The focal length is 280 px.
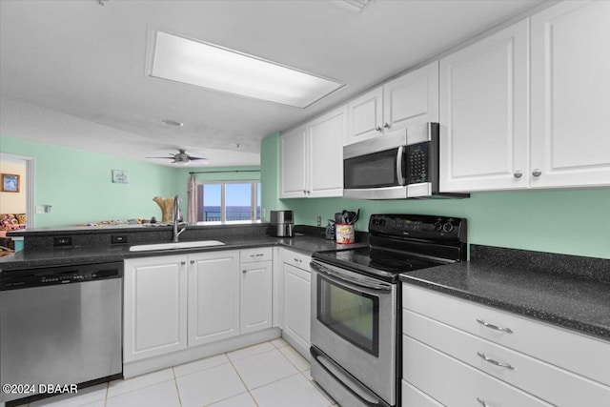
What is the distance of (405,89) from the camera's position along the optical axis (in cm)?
180

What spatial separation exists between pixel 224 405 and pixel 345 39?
230 centimetres

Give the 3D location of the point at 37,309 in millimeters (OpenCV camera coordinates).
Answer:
(-1676, 663, 1781)

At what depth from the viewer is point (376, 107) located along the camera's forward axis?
2.03m

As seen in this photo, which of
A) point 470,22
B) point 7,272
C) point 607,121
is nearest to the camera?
point 607,121

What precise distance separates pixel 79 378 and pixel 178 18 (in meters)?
2.31

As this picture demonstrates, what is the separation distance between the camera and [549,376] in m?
0.95

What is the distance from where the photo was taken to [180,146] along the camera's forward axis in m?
4.76

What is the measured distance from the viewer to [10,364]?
1736mm

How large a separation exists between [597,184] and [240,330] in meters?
2.49

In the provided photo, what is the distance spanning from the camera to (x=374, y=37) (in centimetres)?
152

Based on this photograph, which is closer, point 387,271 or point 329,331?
point 387,271

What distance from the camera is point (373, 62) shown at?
1.78 meters

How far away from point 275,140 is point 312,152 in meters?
0.85

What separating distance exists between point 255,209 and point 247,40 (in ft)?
23.8

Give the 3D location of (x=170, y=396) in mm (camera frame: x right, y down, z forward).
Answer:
(-900, 1285, 1896)

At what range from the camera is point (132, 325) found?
6.77 feet

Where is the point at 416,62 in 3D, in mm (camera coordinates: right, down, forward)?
(694, -882, 1776)

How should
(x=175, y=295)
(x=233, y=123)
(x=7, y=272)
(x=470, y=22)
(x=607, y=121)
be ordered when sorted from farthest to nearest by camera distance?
(x=233, y=123) > (x=175, y=295) > (x=7, y=272) > (x=470, y=22) > (x=607, y=121)

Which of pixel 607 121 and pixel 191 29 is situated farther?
pixel 191 29

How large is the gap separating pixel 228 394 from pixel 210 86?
85.8 inches

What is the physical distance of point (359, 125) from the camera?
2.17 meters

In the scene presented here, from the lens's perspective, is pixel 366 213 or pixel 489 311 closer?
pixel 489 311
